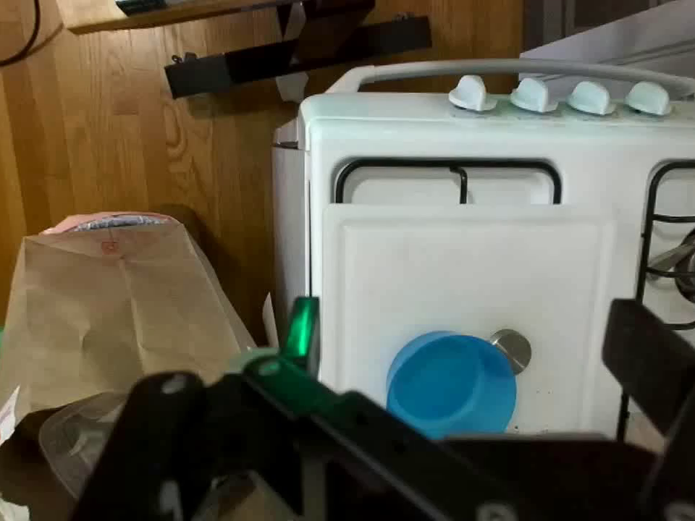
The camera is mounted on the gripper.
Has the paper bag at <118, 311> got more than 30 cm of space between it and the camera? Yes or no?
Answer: yes
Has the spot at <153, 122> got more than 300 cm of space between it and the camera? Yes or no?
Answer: no
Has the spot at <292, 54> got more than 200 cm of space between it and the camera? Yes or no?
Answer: no
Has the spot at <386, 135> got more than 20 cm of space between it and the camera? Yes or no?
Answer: yes
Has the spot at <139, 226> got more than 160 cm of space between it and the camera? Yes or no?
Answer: no
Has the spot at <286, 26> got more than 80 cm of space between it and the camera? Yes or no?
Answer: yes
